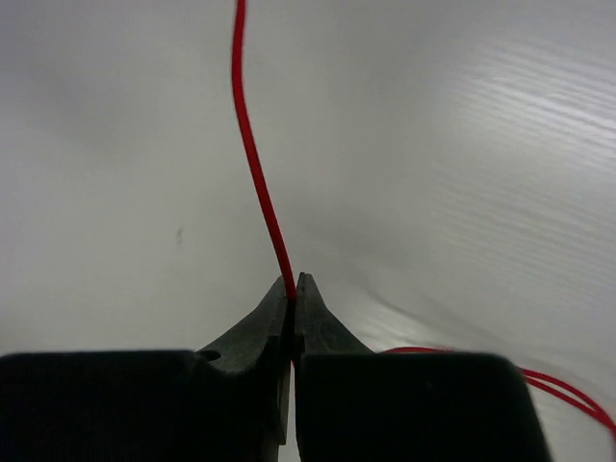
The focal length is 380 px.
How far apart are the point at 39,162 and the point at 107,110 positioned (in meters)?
0.072

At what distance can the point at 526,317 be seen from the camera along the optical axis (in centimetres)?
18.8

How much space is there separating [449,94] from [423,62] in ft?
0.069

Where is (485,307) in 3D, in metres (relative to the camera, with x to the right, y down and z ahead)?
(0.090, 0.038, 0.193)

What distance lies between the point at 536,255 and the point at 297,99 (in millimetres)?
145

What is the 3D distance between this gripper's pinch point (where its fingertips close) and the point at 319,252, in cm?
6.8

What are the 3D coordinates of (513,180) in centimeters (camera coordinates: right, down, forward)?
(9.8, -2.6, 18.1)

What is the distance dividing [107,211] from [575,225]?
27.5 cm

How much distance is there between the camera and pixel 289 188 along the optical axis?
0.216 meters

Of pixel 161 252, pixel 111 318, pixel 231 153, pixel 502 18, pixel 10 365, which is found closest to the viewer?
pixel 10 365

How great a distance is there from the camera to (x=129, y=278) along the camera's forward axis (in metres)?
0.261

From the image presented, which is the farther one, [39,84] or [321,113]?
[39,84]

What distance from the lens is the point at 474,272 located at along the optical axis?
0.631 ft

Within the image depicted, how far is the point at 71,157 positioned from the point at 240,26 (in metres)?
0.150

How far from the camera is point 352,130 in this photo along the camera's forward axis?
0.658 feet

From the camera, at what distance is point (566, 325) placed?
183 mm

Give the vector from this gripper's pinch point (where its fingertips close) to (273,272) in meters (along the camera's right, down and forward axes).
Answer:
(-0.016, 0.004, 0.078)

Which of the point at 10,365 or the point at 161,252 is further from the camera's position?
the point at 161,252

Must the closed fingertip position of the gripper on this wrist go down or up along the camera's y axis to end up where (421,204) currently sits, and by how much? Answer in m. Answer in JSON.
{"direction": "up", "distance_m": 0.034}

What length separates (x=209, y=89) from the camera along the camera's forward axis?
0.222m

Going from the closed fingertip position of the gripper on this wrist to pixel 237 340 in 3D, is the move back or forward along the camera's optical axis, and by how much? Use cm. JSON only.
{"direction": "back", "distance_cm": 6.6}

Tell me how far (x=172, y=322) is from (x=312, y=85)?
6.92 inches

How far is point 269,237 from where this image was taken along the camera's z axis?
0.734 feet

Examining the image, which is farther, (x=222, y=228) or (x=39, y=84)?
(x=39, y=84)

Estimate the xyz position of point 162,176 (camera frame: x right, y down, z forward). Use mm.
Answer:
(-94, -36, 240)

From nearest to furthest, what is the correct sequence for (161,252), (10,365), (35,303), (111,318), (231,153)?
(10,365) < (231,153) < (161,252) < (111,318) < (35,303)

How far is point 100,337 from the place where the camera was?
27.7 cm
